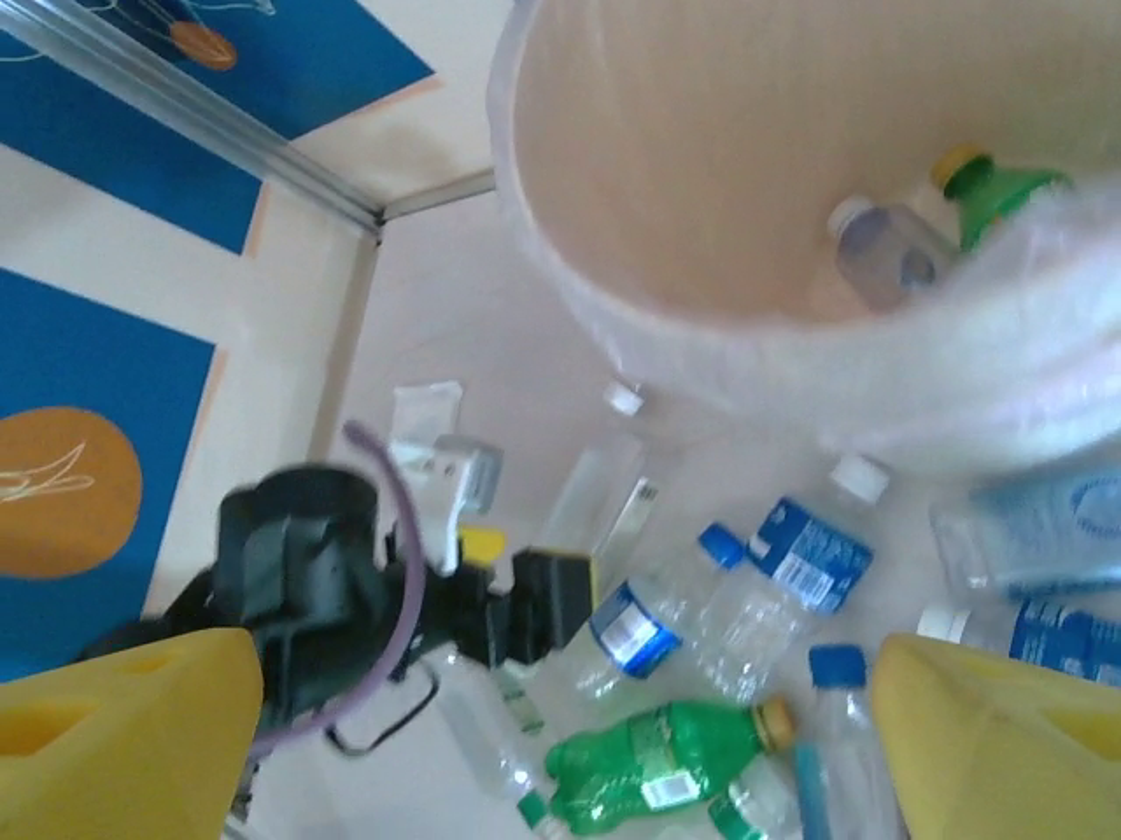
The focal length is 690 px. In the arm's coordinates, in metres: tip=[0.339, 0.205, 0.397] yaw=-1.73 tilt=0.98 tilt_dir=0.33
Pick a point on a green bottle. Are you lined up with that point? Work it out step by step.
Green bottle: pixel (999, 184)
Spot straight below the gripper: (952, 677)
Gap right in the picture ≈ 0.078 m
Gap up in the picture ≈ 0.274 m
Picture right, in the arm's axes = (cos(yaw), sin(yaw)) = (cos(-1.73), sin(-1.73)) = (-0.159, -0.987)
Picture up, in the arm's axes = (-sin(yaw), cos(yaw)) = (0.987, -0.159)
Move = gap right × picture right + gap up × picture up = 0.078 × (-0.159, -0.987) + 0.274 × (0.987, -0.159) = (0.258, -0.121) m
Target = tip + move = (0.339, 0.205) + (0.258, -0.121) = (0.597, 0.084) m
Length of the move = √(0.258² + (-0.121)²) = 0.285 m
Lined up (within 0.02 m)? 0.285 ≥ 0.02, so no
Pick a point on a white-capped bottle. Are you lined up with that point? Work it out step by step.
White-capped bottle: pixel (885, 245)
Spot straight below the gripper: (952, 677)
Gap right in the picture ≈ 0.011 m, ignoring height (the point only appears left of the landing spot because of the viewpoint)
Gap up in the picture ≈ 0.259 m
Picture right, in the arm's axes = (cos(yaw), sin(yaw)) = (cos(-1.73), sin(-1.73)) = (-0.159, -0.987)
Picture up, in the arm's axes = (-sin(yaw), cos(yaw)) = (0.987, -0.159)
Move = gap right × picture right + gap up × picture up = 0.011 × (-0.159, -0.987) + 0.259 × (0.987, -0.159) = (0.254, -0.052) m
Target = tip + move = (0.339, 0.205) + (0.254, -0.052) = (0.593, 0.153) m
Length of the move = √(0.254² + (-0.052)²) = 0.259 m
Lined up (within 0.02 m)? 0.259 ≥ 0.02, so no
